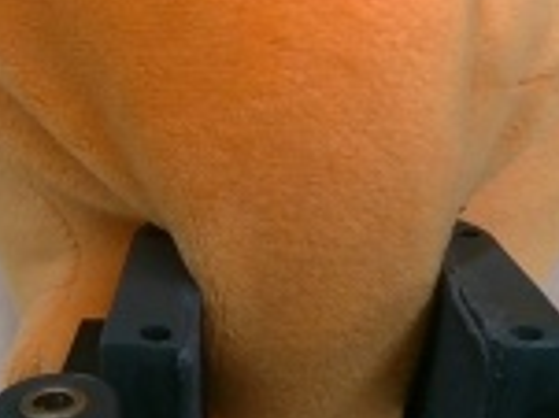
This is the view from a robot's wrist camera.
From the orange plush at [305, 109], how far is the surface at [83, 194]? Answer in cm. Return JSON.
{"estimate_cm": 3}

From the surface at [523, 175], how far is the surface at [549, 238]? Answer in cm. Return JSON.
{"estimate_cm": 2}

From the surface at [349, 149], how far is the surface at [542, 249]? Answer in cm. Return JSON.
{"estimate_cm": 6}

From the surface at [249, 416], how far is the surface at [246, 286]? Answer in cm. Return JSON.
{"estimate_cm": 2}

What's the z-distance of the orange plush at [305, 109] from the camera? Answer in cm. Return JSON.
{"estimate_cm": 8}

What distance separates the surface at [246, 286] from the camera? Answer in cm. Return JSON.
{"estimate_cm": 8}

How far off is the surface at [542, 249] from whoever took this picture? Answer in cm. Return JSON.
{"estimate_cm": 12}

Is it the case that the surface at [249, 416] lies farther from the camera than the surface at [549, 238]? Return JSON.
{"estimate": false}

